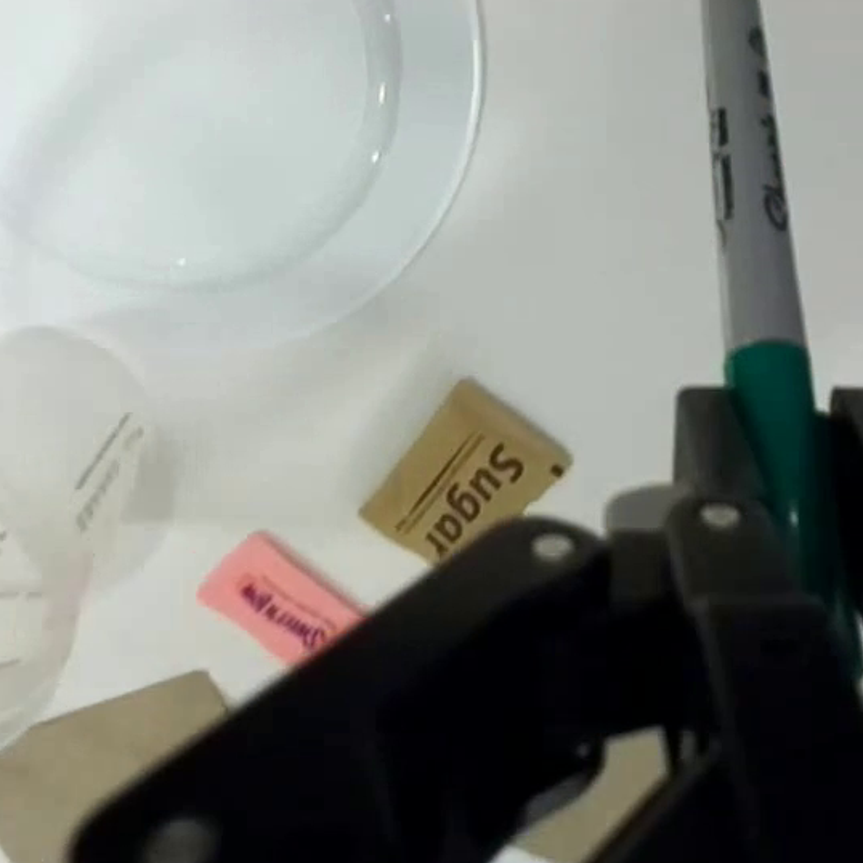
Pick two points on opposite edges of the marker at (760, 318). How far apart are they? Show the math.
Real size: about 1.1 cm
Edges: (723, 324), (801, 312)
Size in the image = sqrt((801 - 723)^2 + (324 - 312)^2) = 79 px
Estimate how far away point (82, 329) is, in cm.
38.3
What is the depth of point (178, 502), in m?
0.406
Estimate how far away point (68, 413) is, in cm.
34.4
